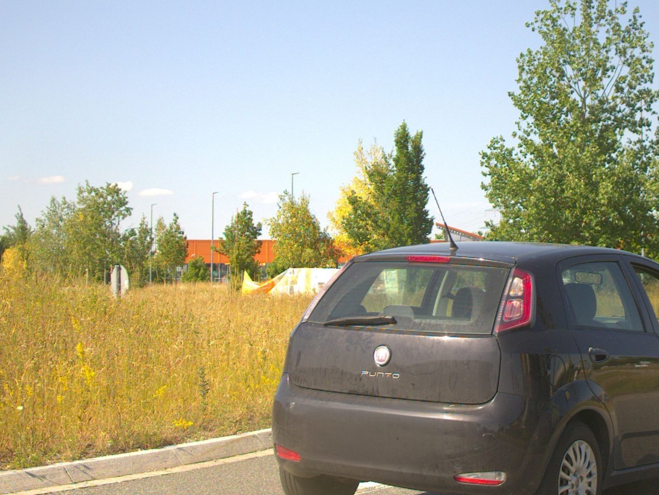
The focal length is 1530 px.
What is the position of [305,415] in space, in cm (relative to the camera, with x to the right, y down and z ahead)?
(-11, 79, 729)

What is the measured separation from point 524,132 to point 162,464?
40.9 metres

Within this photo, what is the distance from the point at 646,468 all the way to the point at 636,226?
4176cm

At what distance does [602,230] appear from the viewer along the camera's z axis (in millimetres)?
48495

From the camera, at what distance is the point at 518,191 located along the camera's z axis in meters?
49.9

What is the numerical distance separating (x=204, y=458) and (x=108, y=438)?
674 millimetres

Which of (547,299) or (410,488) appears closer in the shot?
(410,488)

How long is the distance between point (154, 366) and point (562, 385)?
734cm

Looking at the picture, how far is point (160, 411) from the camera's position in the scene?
11.6 metres

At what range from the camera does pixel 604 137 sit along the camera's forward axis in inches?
1960

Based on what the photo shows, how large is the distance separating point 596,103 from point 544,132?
194 centimetres

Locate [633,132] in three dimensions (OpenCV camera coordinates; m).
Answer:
(9.79, -3.68, 49.29)

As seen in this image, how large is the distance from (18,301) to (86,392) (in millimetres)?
4712

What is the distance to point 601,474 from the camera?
7720mm

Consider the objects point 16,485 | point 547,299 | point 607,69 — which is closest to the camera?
point 547,299

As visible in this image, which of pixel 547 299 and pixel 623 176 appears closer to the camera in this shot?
pixel 547 299

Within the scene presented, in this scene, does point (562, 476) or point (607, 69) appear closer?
point (562, 476)

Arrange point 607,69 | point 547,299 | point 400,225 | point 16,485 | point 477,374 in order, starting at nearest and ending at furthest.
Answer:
point 477,374, point 547,299, point 16,485, point 607,69, point 400,225

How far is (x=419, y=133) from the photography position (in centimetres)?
5646

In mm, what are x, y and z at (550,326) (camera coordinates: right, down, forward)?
(1065, 377, 7364)

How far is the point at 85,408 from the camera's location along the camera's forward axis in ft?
37.2

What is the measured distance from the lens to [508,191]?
49673 mm

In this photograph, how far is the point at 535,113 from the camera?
170ft
